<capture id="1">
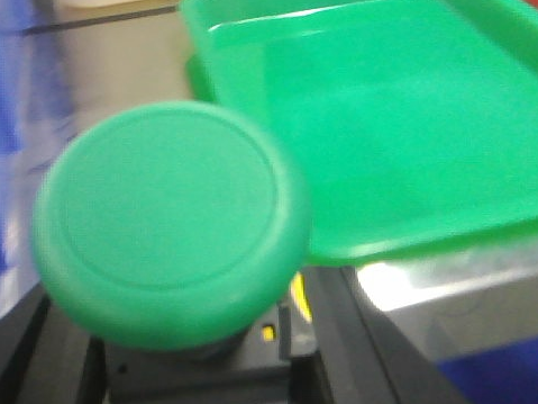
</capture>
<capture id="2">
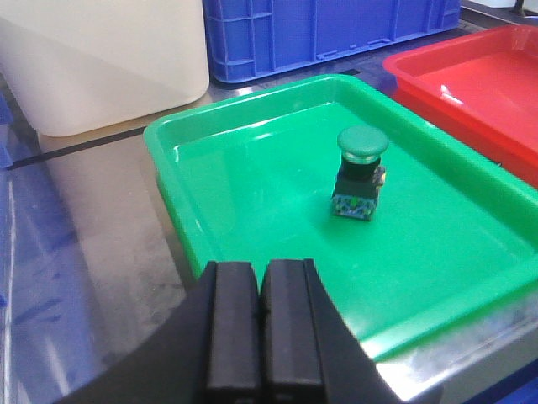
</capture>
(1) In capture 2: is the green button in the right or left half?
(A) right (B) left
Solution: (A)
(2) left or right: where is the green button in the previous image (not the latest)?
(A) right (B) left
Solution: (B)
